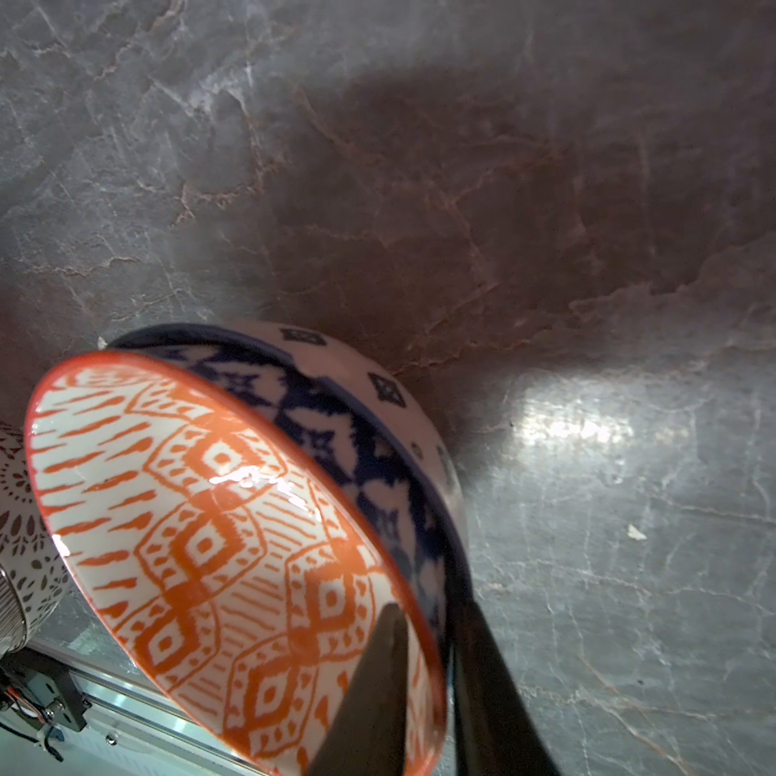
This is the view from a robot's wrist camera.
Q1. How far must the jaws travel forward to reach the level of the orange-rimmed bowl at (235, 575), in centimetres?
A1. 4.0 centimetres.

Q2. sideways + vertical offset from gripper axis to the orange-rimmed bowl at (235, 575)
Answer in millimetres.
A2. 64 millimetres left, then 32 millimetres down.

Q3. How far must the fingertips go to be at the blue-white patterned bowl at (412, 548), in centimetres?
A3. 2.9 centimetres.

